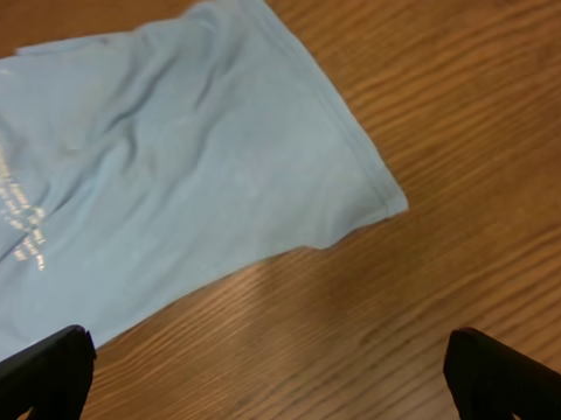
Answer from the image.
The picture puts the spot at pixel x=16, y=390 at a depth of 6.6 centimetres.
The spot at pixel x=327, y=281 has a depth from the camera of 28.3 centimetres.
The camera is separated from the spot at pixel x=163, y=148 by 29.2 centimetres.
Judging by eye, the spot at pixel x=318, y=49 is 28.8 centimetres from the camera.
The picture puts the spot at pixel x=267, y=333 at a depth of 28.4 centimetres.
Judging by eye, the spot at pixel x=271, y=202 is 28.6 centimetres from the camera.
